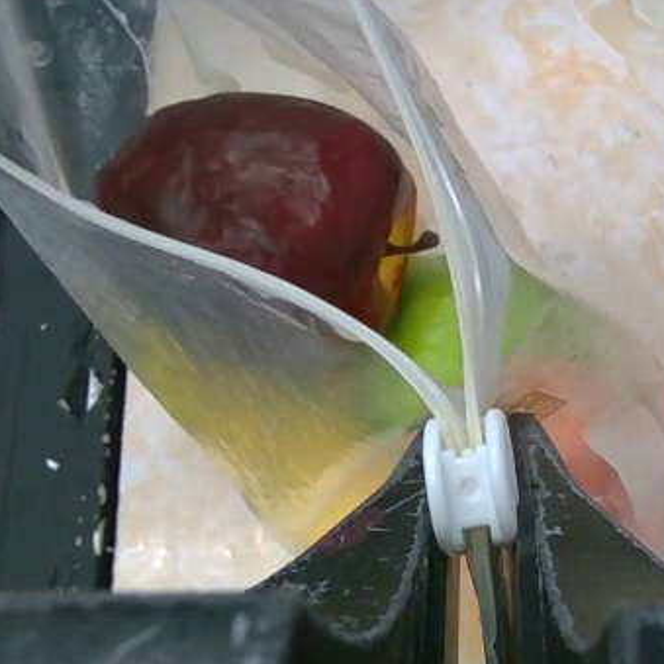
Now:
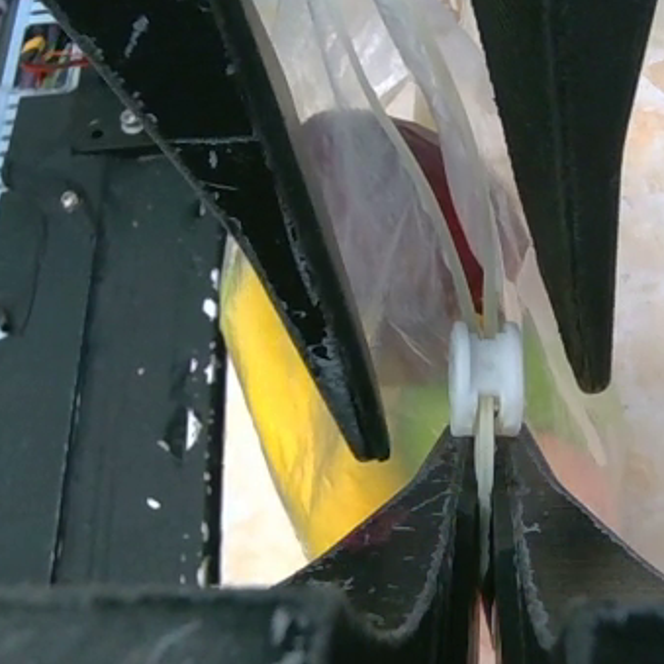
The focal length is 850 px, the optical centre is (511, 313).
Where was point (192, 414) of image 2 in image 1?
[94, 374]
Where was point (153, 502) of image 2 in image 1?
[52, 463]
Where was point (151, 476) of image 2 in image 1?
[51, 436]
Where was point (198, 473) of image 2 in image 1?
[98, 434]
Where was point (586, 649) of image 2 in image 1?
on the gripper
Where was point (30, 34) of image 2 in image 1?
out of view
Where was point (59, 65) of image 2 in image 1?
out of view
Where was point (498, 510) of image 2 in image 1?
on the gripper
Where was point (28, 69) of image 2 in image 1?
out of view
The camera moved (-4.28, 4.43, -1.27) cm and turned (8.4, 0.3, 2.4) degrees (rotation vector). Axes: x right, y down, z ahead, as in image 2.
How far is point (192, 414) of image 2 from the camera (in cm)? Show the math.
Same point in image 1: (94, 374)
Lens distortion: small
Corrected for the turn = (94, 374) rotated by (-8.4, -0.3, -2.4) degrees = (84, 520)
Parallax in x = 84 - 192 = -108 px
Pixels from centre = 84 - 511 = -427 px
Depth = (focal length * move right - pixels from centre * move ahead) / parallax = (850 * (-4.28) - (-427) * (-1.27)) / (-108) = (-3638 - 542.29) / (-108) = -4180.29 / (-108) = 38.7 cm
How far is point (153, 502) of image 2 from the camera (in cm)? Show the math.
Same point in image 1: (52, 463)
Lens distortion: small
Corrected for the turn = (52, 463) rotated by (-8.4, -0.3, -2.4) degrees = (37, 617)
Parallax in x = 37 - 153 = -116 px
Pixels from centre = 37 - 511 = -474 px
Depth = (focal length * move right - pixels from centre * move ahead) / parallax = (850 * (-4.28) - (-474) * (-1.27)) / (-116) = (-3638 - 601.98) / (-116) = -4239.98 / (-116) = 36.6 cm
